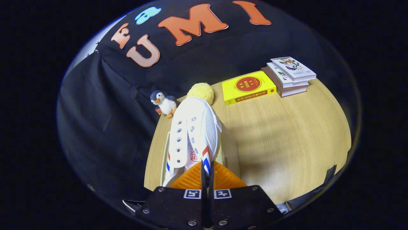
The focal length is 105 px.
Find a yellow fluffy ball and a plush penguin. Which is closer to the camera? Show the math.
Yellow fluffy ball: pixel (200, 92), depth: about 51.1 cm
Plush penguin: pixel (164, 103), depth: about 63.6 cm
Depths: 51.1 < 63.6
Closer: yellow fluffy ball
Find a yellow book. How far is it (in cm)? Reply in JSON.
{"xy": [248, 87], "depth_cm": 47.5}
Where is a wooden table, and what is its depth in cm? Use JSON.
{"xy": [287, 140], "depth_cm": 28.2}
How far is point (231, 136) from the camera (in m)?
0.339
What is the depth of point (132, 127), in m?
0.878
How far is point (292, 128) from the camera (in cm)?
29.4
